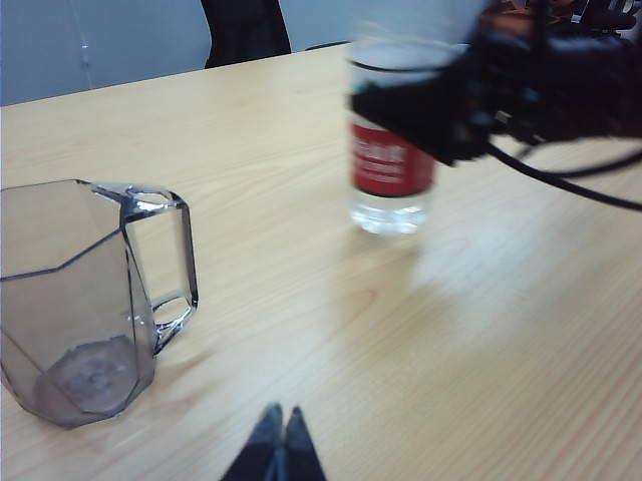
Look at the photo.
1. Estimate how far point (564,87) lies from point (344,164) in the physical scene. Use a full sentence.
The direct distance between point (344,164) and point (564,87) works out to 251 millimeters.
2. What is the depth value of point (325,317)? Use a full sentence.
The camera is separated from point (325,317) by 294 millimeters.
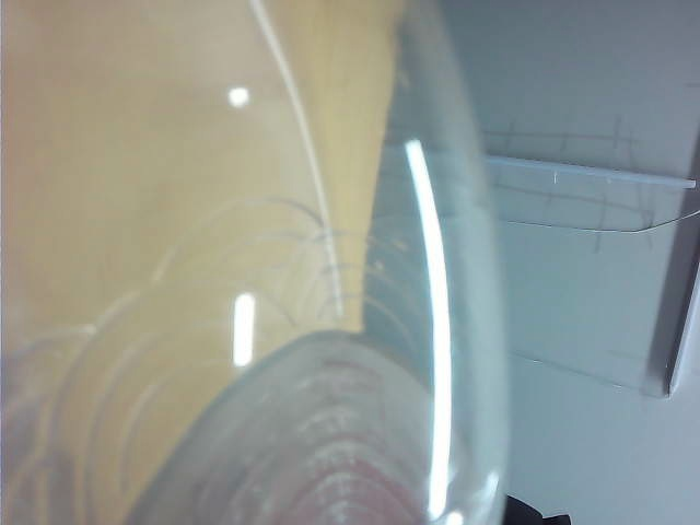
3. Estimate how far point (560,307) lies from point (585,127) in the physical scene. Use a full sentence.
The direct distance between point (585,127) and point (560,307) works out to 561 millimeters.
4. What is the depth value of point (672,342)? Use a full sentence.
The camera is separated from point (672,342) by 1476 millimeters.
